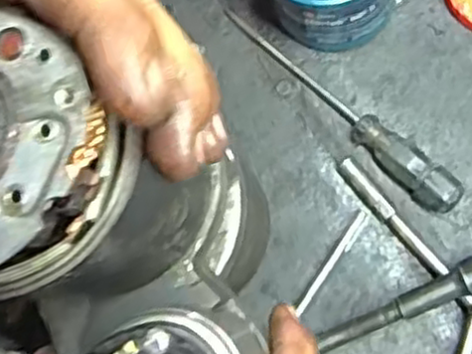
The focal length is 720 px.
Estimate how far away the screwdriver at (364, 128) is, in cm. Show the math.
Edge pixels: (224, 11), (461, 198)
True size across the line of sight: about 20.7 cm
Size in the image = sqrt((461 - 224)^2 + (198 - 11)^2) = 302 px
Distance = focal length * true size / size in the image = 720 * 20.7 / 302 = 49.4 cm
